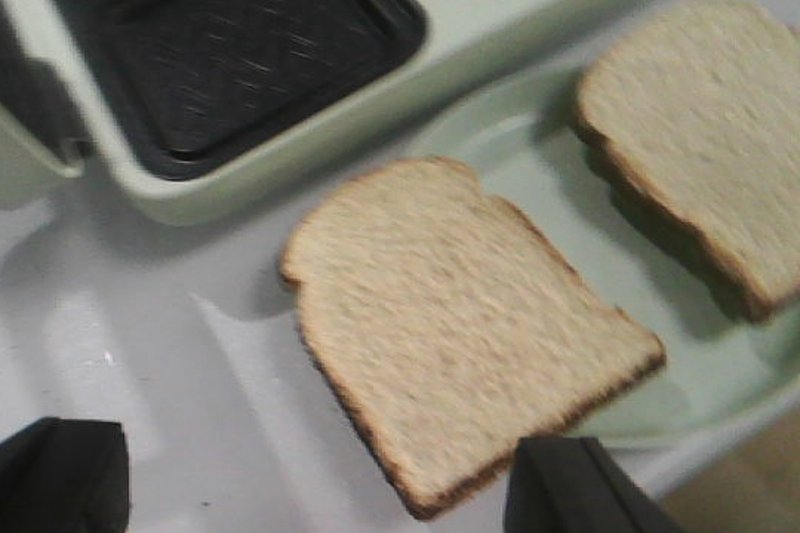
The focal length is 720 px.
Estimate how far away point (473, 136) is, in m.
0.346
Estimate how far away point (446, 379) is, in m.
0.275
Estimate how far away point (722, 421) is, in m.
0.268
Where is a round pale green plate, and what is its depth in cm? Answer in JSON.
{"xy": [729, 363], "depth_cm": 28.5}
